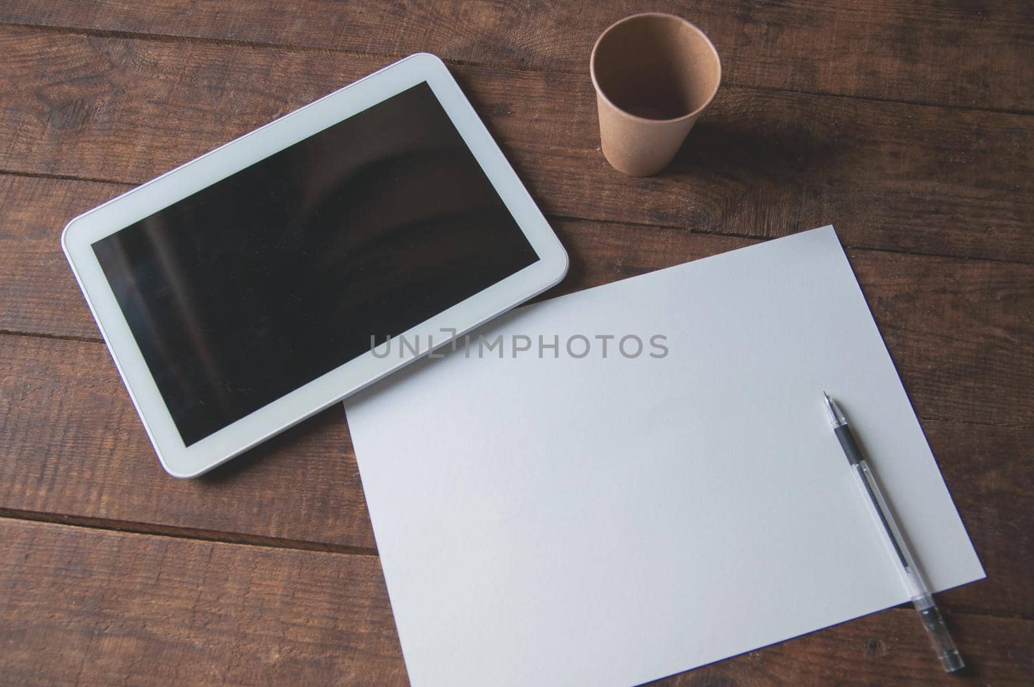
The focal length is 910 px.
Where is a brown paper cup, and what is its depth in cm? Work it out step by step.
Location: (651, 89)
Edge pixels: (629, 174), (670, 15)
Apparent span = √((670 - 629)² + (174 - 15)²) = 164 px
True span ≈ 9.1 cm
Distance = focal length · true span / apparent span = 910 · 9.1 / 164 = 50.5 cm
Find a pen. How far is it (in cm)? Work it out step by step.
Location: (897, 542)
Edge pixels: (824, 393), (954, 671)
Apparent span = √((954 - 824)² + (671 - 393)²) = 307 px
True span ≈ 16.0 cm
Distance = focal length · true span / apparent span = 910 · 16.0 / 307 = 47.4 cm
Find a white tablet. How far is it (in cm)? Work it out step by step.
Location: (309, 261)
Edge pixels: (115, 356), (508, 165)
Apparent span = √((508 - 115)² + (356 - 165)²) = 437 px
True span ≈ 24.9 cm
Distance = focal length · true span / apparent span = 910 · 24.9 / 437 = 51.9 cm
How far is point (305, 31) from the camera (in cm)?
58.0
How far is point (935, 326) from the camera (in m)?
0.52
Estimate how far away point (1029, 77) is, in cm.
54.9
